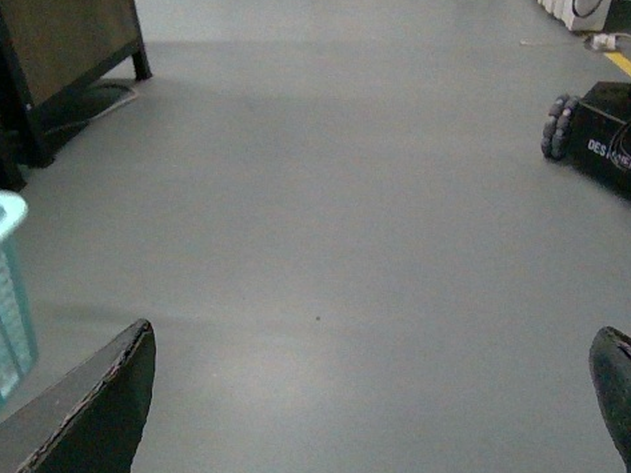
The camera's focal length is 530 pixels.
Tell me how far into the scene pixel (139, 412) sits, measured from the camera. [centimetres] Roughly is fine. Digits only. 9
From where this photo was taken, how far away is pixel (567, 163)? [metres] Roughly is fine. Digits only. 1.23
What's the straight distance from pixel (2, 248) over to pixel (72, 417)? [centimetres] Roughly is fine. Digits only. 47
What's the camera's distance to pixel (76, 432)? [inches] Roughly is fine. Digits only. 3
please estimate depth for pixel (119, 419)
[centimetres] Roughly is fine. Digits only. 9
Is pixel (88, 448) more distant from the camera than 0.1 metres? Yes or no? No.
